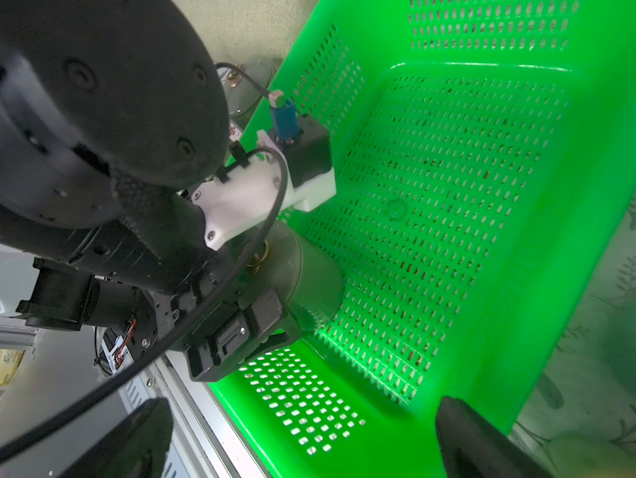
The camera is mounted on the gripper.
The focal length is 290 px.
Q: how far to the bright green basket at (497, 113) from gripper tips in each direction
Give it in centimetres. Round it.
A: 17cm to the right, 8cm up, 22cm forward
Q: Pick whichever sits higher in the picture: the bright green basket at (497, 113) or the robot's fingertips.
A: the bright green basket at (497, 113)
